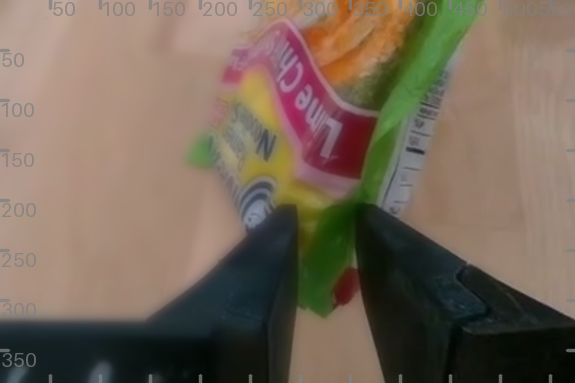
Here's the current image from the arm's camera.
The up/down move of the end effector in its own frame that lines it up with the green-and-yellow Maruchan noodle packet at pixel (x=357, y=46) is 4 cm up.
